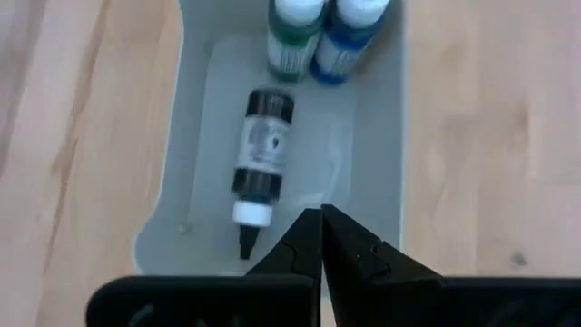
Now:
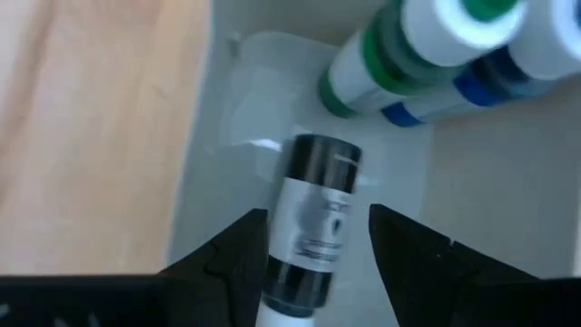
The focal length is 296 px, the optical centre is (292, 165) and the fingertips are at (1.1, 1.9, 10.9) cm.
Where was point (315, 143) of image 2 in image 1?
[261, 94]
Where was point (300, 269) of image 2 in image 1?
[254, 170]
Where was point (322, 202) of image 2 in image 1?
[264, 127]
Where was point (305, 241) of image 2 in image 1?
[255, 152]
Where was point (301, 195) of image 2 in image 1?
[252, 125]
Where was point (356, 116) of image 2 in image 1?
[295, 80]
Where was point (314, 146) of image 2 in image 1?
[260, 96]
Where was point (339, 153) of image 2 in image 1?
[275, 98]
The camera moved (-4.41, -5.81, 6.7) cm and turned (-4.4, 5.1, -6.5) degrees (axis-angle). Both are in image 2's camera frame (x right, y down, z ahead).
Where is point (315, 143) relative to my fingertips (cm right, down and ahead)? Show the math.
Same point in image 1: (261, 94)
Lens distortion: small
Corrected for the turn = (261, 94) rotated by (4.4, -5.1, 6.5) degrees = (243, 64)
Parallax in y = 64 - 143 = -79 px
Pixels from centre = 64 - 165 = -101 px
Depth = (focal length · move down - pixels from centre · move ahead) / parallax = (296 · (-5.81) - (-101) · 6.7) / (-79) = (-1719.76 - (-676.7)) / (-79) = -1043.06 / (-79) = 13.2 cm
Right of the camera = (x - centre x) · depth / focal length = (315 - 292) · 13.2 / 296 = 1.0 cm
Down from the camera = (y - centre y) · depth / focal length = (143 - 165) · 13.2 / 296 = -1.0 cm
From the fingertips = (right, down, depth) - fingertips = (1.0, -1.0, 13.2) - (1.1, 1.9, 10.9) = (-0.1, -2.9, 2.3) cm
Is that point where the fingertips would close? no
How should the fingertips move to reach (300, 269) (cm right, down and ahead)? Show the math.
Same point in image 1: (254, 170)
Lens distortion: small
Corrected for the turn = (254, 170) rotated by (4.4, -5.1, 6.5) degrees = (228, 141)
Parallax in y = 141 - 269 = -128 px
Pixels from centre = 141 - 165 = -24 px
Depth = (focal length · move down - pixels from centre · move ahead) / parallax = (296 · (-5.81) - (-24) · 6.7) / (-128) = (-1719.76 - (-160.8)) / (-128) = -1558.96 / (-128) = 12.2 cm
Right of the camera = (x - centre x) · depth / focal length = (300 - 292) · 12.2 / 296 = 0.3 cm
Down from the camera = (y - centre y) · depth / focal length = (269 - 165) · 12.2 / 296 = 4.3 cm
From the fingertips = (right, down, depth) - fingertips = (0.3, 4.3, 12.2) - (1.1, 1.9, 10.9) = (-0.8, 2.4, 1.3) cm
Is that point where the fingertips would close? no
